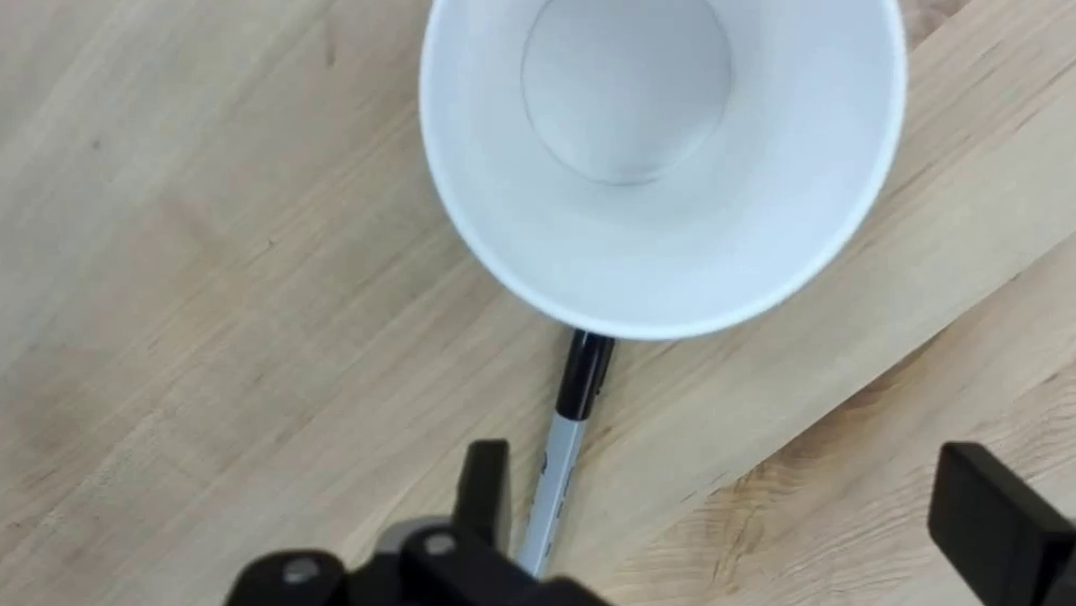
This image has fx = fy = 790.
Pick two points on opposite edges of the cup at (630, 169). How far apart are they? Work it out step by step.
Actual size ~ 8.5 cm
Endpoints: (431, 169), (887, 169)
Size in pixels = 887 - 431 = 456 px
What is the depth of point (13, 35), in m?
0.235
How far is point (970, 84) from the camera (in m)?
0.241
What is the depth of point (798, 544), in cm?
31.1
